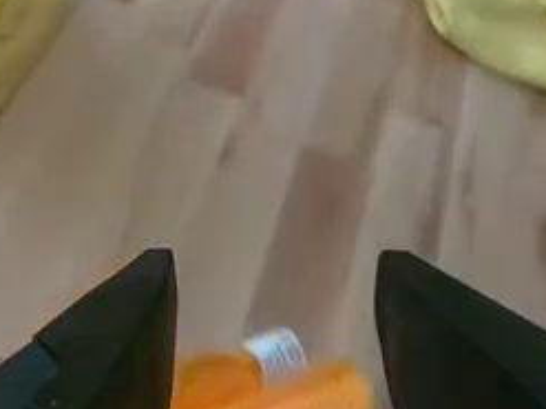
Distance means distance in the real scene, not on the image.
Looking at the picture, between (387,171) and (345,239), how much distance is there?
58 mm

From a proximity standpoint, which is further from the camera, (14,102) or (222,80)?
(222,80)

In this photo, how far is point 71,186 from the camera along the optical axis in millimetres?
382

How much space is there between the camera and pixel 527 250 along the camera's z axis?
41.9 cm

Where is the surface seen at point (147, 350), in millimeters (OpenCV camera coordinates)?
(-14, 16, 79)

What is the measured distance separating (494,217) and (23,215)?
26.5 centimetres

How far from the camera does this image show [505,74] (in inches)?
19.48

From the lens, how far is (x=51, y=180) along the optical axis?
15.01 inches

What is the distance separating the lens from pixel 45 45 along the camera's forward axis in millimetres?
428

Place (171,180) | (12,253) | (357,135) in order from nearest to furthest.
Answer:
(12,253) → (171,180) → (357,135)

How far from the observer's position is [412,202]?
1.388 feet

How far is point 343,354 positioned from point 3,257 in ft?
0.58

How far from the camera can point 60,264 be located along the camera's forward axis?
356mm

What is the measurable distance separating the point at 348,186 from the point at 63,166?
6.39 inches

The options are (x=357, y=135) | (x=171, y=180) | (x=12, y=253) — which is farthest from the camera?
(x=357, y=135)

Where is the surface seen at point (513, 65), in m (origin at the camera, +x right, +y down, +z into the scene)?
(0.162, -0.095, 0.493)

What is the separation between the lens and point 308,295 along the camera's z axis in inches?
14.80

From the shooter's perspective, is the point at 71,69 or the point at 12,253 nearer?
the point at 12,253

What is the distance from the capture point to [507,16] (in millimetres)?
502

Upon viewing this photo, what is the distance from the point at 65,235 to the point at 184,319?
0.08 meters

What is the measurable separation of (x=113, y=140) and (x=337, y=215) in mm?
134

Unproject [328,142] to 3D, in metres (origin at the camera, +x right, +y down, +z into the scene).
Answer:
(0.032, -0.038, 0.435)

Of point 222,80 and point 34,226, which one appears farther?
point 222,80
